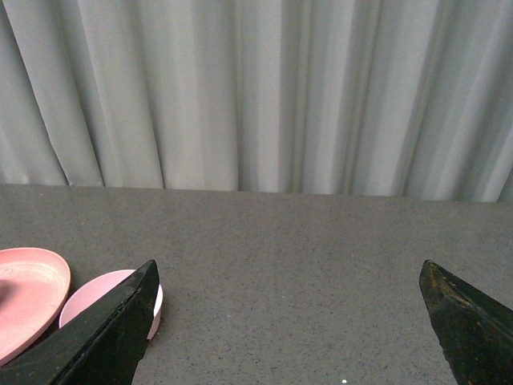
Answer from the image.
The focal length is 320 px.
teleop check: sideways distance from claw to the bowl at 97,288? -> Left: 22.9 cm
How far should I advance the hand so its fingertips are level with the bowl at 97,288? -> 23.9 cm
